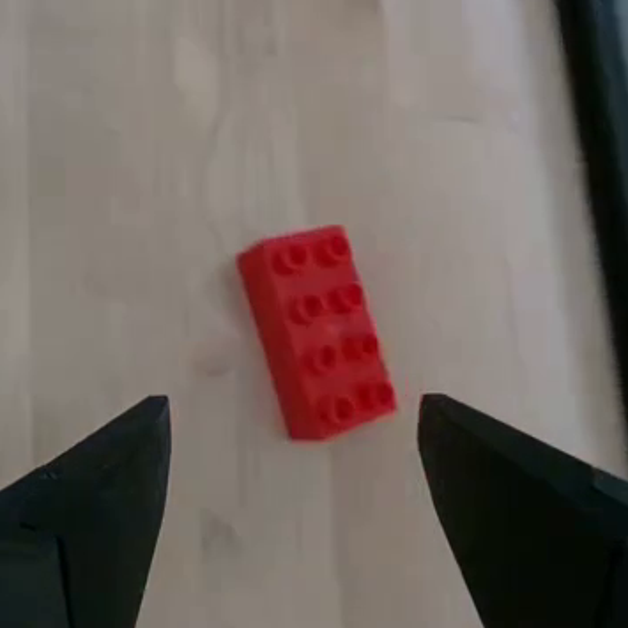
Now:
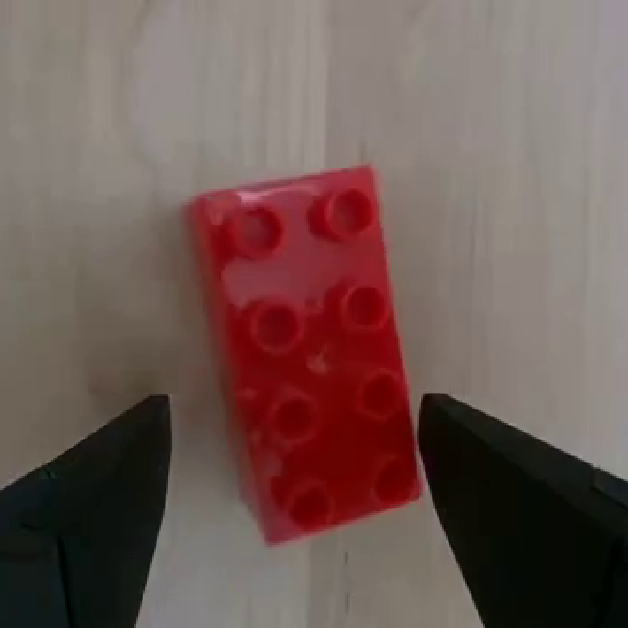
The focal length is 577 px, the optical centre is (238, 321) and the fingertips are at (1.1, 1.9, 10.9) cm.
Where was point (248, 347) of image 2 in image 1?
[293, 322]
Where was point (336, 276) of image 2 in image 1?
[334, 282]
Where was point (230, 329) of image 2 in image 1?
[282, 315]
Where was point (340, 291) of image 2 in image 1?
[338, 289]
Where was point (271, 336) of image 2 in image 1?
[307, 313]
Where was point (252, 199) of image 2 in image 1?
[284, 241]
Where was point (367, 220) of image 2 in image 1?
[348, 250]
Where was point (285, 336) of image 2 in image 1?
[314, 314]
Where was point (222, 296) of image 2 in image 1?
[278, 294]
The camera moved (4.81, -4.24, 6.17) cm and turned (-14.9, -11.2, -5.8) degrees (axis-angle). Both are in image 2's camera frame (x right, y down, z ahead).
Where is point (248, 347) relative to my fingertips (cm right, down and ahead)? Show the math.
In image 1: (293, 322)
Lens distortion: small
With the camera's turn undone = (293, 322) rotated by (14.9, 11.2, 5.8) degrees = (422, 177)
Disparity in x = 422 - 248 = 174 px
Pixels from centre = 422 - 238 = 184 px
Depth = (focal length * move right - pixels from centre * move ahead) / disparity = (577 * 4.81 - 184 * 6.17) / 174 = (2775.37 - 1135.28) / 174 = 1640.09 / 174 = 9.4 cm
Right of the camera = (x - centre x) * depth / focal length = (248 - 238) * 9.4 / 577 = 0.2 cm
Down from the camera = (y - centre y) * depth / focal length = (347 - 321) * 9.4 / 577 = 0.4 cm
Offset = (right, down, depth) - fingertips = (0.2, 0.4, 9.4) - (1.1, 1.9, 10.9) = (-0.9, -1.5, -1.5) cm
Between the fingers? no
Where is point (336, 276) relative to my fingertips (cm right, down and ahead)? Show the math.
In image 1: (334, 282)
Lens distortion: small
With the camera's turn undone = (334, 282) rotated by (14.9, 11.2, 5.8) degrees = (477, 135)
Disparity in x = 477 - 336 = 141 px
Pixels from centre = 477 - 238 = 239 px
Depth = (focal length * move right - pixels from centre * move ahead) / disparity = (577 * 4.81 - 239 * 6.17) / 141 = (2775.37 - 1474.63) / 141 = 1300.74 / 141 = 9.2 cm
Right of the camera = (x - centre x) * depth / focal length = (336 - 238) * 9.2 / 577 = 1.6 cm
Down from the camera = (y - centre y) * depth / focal length = (276 - 321) * 9.2 / 577 = -0.7 cm
Offset = (right, down, depth) - fingertips = (1.6, -0.7, 9.2) - (1.1, 1.9, 10.9) = (0.5, -2.6, -1.7) cm
Between the fingers? no
